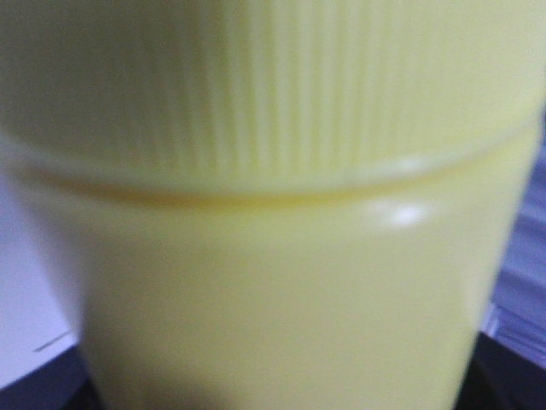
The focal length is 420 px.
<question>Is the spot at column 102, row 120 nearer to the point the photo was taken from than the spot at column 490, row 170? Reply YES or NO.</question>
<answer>YES.</answer>
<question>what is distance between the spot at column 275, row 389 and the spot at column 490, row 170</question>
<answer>77 millimeters.</answer>
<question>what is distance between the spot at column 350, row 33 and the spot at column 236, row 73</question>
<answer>25 millimeters.</answer>
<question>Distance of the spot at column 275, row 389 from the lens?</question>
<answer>77 millimeters.</answer>
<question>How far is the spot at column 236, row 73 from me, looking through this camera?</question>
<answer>83 millimeters.</answer>
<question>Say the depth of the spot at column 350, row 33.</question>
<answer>86 millimeters.</answer>
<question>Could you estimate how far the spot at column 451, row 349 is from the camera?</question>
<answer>81 millimeters.</answer>
